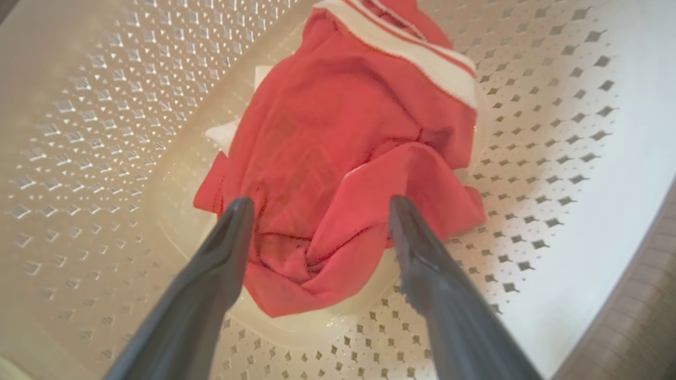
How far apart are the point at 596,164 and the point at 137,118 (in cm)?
23.8

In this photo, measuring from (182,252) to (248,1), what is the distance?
175 mm

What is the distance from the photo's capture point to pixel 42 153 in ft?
0.468

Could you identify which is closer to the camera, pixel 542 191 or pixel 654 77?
pixel 654 77

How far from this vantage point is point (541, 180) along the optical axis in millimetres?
193

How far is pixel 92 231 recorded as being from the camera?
0.616ft

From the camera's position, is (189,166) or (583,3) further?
(189,166)

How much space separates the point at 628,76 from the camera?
0.151 m

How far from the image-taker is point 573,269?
150mm

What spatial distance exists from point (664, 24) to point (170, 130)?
0.830 ft

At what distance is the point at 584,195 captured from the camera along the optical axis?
0.539 ft

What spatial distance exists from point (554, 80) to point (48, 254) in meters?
0.275

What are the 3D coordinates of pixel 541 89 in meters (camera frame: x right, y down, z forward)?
(0.118, -0.059, 0.197)

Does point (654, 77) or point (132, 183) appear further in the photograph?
point (132, 183)

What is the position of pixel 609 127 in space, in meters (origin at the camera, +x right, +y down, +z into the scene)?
(0.131, -0.030, 0.163)

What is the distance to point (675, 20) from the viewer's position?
0.127 metres

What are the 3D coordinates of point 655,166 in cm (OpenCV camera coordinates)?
(13.2, -1.0, 14.0)

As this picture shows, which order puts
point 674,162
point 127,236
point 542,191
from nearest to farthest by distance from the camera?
point 674,162
point 542,191
point 127,236

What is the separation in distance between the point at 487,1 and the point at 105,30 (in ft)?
0.621

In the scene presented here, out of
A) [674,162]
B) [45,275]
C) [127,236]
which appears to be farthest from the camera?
[127,236]

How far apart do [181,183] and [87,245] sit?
72 mm

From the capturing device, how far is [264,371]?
23.5 cm

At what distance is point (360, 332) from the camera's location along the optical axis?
0.242 m
